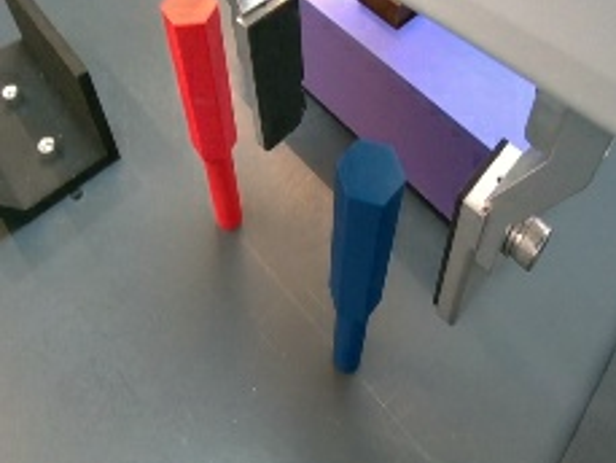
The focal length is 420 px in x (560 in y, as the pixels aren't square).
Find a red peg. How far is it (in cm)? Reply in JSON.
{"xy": [192, 17], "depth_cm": 16.3}
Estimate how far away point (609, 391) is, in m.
0.202
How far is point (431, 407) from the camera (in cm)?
20.8
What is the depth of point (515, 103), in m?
0.223
